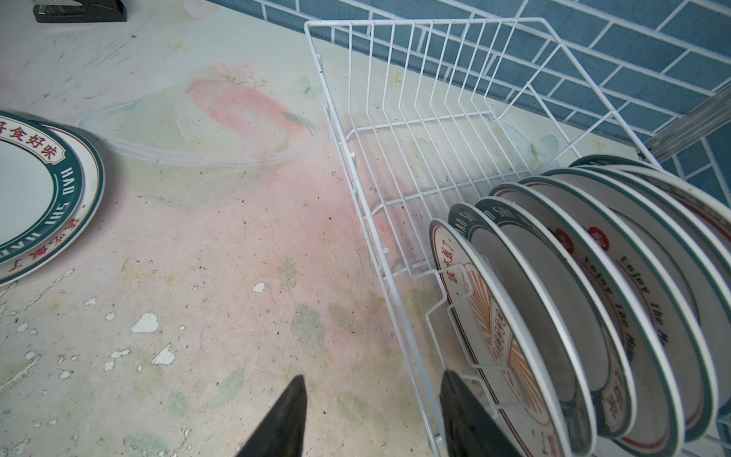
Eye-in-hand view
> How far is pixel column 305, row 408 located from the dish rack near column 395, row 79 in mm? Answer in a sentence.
The actual distance between pixel column 305, row 408 and the dish rack near column 395, row 79 is close to 463 millimeters.
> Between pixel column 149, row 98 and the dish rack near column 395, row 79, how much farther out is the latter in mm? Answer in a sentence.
Seen from the camera, the dish rack near column 395, row 79 lies further off than pixel column 149, row 98 by about 97 millimeters.
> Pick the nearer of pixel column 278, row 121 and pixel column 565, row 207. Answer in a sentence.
Of the two, pixel column 278, row 121 and pixel column 565, row 207, the one nearest the camera is pixel column 565, row 207.
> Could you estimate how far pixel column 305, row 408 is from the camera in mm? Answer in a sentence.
By my estimate, pixel column 305, row 408 is 95 millimeters from the camera.
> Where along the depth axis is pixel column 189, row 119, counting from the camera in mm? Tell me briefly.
The depth of pixel column 189, row 119 is 332 millimeters.
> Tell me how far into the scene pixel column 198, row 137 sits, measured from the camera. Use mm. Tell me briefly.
The camera depth at pixel column 198, row 137 is 325 millimeters.
